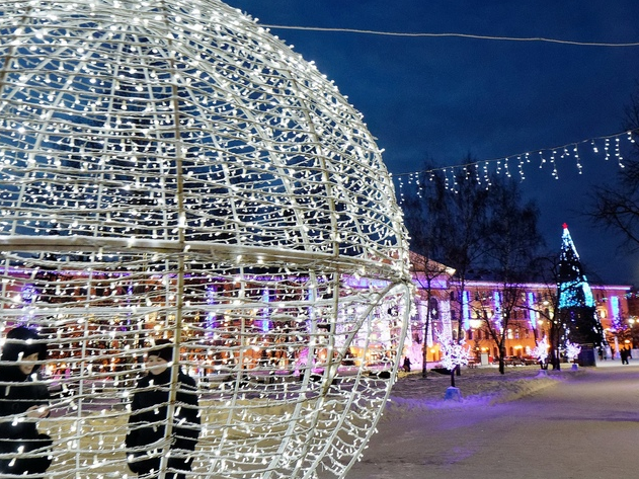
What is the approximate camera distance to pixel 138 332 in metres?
1.92

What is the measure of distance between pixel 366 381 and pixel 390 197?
995mm

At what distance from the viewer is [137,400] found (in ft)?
14.2

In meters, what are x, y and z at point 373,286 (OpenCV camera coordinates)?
(0.29, 0.24, 3.31)

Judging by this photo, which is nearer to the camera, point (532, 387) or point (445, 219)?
point (532, 387)

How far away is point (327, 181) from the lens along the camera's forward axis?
2.76 m

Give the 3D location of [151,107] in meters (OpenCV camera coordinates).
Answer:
(-0.68, -0.55, 2.69)

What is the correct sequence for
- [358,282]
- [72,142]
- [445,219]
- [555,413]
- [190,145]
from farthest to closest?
[445,219] → [555,413] → [72,142] → [358,282] → [190,145]

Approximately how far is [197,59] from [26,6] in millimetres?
742

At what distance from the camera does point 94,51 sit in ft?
9.49

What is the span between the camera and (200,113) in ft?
9.22

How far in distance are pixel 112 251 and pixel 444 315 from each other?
29547mm

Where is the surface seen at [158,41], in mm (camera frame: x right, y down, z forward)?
(-678, -859, 2785)

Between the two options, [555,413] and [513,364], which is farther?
[513,364]

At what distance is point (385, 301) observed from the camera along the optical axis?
11.2ft

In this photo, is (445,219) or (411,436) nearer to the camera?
(411,436)

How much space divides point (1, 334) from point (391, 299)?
6.20ft

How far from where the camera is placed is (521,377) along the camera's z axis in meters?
24.5

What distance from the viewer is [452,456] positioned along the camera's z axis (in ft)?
27.3

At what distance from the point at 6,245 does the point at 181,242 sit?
558 mm

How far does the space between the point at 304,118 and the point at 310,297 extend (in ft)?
3.61

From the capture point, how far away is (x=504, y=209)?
97.1 feet

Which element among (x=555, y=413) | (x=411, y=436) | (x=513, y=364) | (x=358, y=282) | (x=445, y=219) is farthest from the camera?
(x=513, y=364)
